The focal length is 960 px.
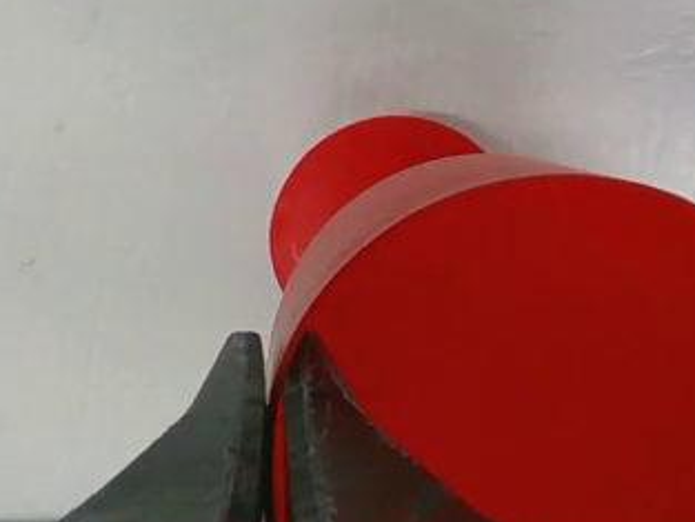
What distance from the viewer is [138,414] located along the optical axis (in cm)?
36.6

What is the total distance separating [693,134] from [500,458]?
215mm

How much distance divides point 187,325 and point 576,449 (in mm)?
238

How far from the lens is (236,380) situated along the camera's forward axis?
118 mm

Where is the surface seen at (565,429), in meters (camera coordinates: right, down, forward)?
(0.031, 0.024, 0.139)

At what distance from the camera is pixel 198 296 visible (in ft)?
1.166

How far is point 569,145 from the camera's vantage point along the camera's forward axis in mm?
327

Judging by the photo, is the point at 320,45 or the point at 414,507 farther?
the point at 320,45

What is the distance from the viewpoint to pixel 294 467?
94 mm

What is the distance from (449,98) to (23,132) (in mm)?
161

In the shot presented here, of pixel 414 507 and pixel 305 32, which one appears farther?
pixel 305 32

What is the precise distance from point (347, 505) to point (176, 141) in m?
0.282

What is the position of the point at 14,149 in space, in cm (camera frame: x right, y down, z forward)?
(-12.8, -4.3, 36.0)

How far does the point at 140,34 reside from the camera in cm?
34.5

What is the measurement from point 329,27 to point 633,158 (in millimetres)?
112

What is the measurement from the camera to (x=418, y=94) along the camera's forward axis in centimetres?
33.2

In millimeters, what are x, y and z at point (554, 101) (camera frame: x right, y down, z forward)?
(69, -54, 325)

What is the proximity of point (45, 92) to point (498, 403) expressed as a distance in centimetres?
26.9

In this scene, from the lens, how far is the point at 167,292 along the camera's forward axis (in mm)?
357

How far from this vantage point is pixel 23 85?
35.5cm
